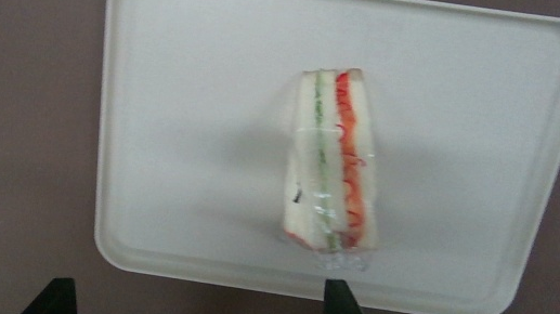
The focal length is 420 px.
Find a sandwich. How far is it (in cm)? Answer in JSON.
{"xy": [330, 161], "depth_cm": 30.0}
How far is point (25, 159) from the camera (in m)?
0.38
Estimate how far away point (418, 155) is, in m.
0.35
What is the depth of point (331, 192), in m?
0.30
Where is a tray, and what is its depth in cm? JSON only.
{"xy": [187, 101], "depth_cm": 35.4}
